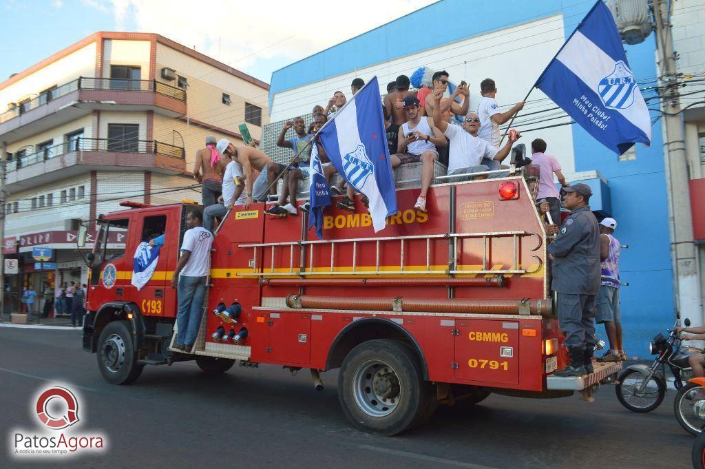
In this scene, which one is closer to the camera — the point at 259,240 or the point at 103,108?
the point at 259,240

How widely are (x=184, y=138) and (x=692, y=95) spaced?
25007 mm

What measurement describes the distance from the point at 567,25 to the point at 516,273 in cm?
1188

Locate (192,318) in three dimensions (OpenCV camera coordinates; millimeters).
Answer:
(-2132, 1119, 6871)

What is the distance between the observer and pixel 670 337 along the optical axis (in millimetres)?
6465

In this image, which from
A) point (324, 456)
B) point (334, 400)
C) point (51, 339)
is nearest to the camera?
point (324, 456)

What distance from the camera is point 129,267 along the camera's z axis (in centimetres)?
798

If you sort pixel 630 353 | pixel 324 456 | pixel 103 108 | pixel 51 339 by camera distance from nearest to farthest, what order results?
pixel 324 456
pixel 630 353
pixel 51 339
pixel 103 108

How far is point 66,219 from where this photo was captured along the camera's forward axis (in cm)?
2823

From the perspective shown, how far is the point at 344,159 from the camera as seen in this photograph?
5648 millimetres

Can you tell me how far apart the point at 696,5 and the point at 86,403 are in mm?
14673

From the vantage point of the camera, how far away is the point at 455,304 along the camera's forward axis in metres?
4.92

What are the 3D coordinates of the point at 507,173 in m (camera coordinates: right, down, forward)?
(1.55, -0.61, 5.15)

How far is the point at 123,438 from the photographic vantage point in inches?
201

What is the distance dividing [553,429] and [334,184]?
3.73 meters

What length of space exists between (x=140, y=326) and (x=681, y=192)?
9670mm

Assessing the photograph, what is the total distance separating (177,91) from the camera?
95.8ft

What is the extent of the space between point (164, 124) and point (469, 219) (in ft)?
88.9

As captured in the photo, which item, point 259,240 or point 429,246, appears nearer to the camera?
point 429,246

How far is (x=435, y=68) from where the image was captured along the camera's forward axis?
16.3 metres

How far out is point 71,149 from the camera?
29016mm

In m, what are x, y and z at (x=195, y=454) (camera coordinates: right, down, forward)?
(-1.41, 1.98, 4.66)

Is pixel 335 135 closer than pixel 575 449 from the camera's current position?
No
